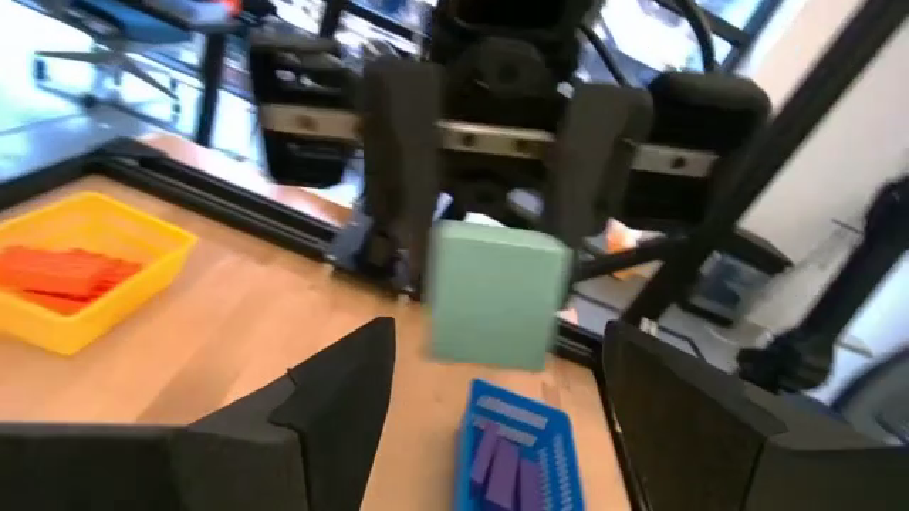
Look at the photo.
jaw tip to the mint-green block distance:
0.02 metres
